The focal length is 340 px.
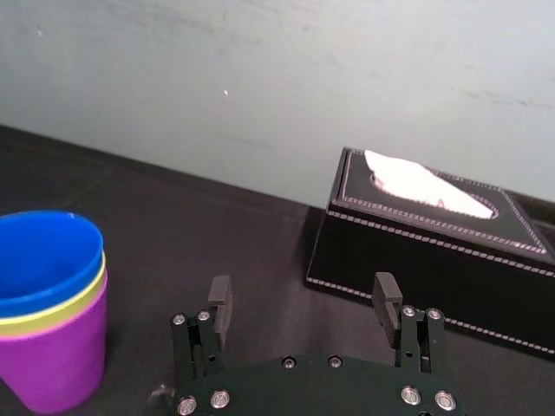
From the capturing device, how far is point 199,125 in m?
0.702

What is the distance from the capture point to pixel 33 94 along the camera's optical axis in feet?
2.480

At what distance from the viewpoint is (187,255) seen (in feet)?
1.062

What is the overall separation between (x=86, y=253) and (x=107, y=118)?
2.176 feet

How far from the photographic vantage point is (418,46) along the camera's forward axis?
54.3 cm

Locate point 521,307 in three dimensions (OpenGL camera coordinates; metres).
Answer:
(0.192, -0.075, -0.269)

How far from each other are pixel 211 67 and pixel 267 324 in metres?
0.527

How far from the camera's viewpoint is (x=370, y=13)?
53.5 centimetres

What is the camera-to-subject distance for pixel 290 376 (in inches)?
4.58

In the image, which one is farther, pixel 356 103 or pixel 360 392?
pixel 356 103

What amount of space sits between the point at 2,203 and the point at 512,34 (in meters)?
0.697

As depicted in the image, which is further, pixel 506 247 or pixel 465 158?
pixel 465 158

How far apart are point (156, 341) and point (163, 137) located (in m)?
0.578

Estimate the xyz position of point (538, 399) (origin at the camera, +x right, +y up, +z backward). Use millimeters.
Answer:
(196, -142, -257)

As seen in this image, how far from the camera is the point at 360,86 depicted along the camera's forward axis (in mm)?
593

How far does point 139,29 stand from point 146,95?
0.120 m

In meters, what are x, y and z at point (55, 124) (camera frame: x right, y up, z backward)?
(-0.523, 0.207, -0.783)

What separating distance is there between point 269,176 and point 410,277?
0.480m

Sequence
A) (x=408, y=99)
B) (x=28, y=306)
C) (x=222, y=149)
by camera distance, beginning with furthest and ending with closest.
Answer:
(x=222, y=149), (x=408, y=99), (x=28, y=306)

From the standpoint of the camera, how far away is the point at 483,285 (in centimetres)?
26.8

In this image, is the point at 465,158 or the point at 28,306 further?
the point at 465,158

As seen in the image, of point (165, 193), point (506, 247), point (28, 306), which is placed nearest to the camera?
point (28, 306)

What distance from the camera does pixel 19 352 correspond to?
14.8 cm
